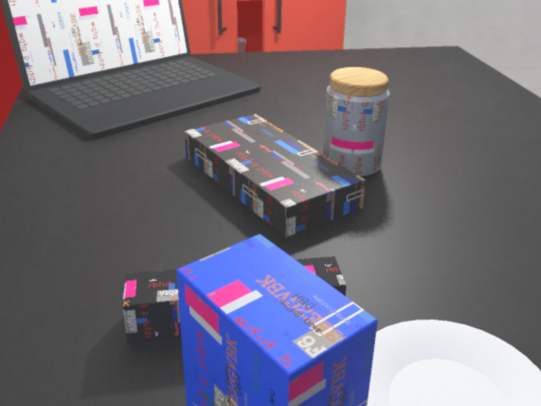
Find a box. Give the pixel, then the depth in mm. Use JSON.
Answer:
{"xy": [272, 358], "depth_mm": 300}

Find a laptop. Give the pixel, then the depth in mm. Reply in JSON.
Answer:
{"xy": [107, 41], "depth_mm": 1065}

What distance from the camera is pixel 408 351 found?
50.2 cm

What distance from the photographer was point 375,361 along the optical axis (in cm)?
48.8

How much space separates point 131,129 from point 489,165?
0.521 m

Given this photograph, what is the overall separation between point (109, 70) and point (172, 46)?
0.138 m

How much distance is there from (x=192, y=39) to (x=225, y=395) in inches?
58.96

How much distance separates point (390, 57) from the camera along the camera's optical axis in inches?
49.00

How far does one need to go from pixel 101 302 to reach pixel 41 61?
58.4 cm

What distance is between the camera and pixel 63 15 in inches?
39.66

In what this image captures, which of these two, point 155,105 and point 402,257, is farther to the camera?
point 155,105

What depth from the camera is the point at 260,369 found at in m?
0.313

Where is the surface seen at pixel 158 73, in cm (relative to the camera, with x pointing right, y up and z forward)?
(-20.1, 23.3, 108.5)

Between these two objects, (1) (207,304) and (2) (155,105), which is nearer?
(1) (207,304)

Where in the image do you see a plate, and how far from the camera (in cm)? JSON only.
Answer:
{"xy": [458, 396], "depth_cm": 46.6}

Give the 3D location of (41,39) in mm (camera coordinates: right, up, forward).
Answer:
(-374, 268, 992)

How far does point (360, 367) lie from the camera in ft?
1.091

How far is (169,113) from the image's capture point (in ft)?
3.075

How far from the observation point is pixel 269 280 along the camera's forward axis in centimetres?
35.1
